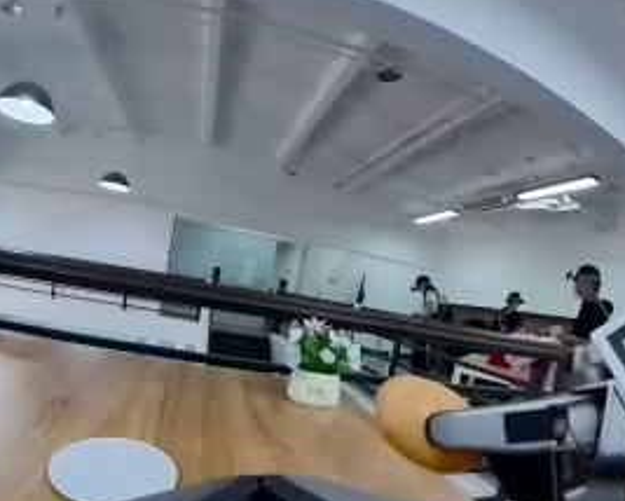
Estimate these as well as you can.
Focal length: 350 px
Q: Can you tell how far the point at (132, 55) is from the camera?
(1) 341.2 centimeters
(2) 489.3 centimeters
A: 1
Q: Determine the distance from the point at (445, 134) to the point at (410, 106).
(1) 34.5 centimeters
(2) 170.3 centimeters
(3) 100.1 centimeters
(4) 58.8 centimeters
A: 4
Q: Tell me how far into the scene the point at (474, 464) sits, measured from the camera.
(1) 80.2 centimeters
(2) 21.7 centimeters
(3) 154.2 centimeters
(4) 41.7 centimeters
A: 2
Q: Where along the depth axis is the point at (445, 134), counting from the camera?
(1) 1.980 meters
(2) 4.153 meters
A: 2
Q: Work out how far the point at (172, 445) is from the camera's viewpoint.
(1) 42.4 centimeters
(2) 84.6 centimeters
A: 1
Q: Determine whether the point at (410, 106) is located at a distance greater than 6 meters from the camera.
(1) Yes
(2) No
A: 2
